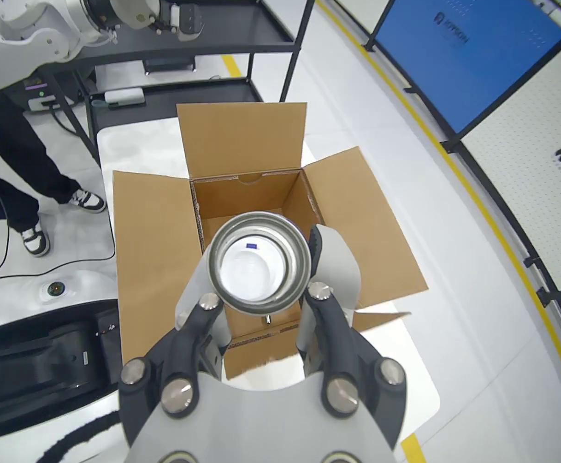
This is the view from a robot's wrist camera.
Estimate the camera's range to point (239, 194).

The camera is 19.9 inches from point (239, 194).

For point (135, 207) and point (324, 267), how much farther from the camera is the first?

About 8.8 inches further away.

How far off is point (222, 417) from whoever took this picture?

That's 2.1 inches.

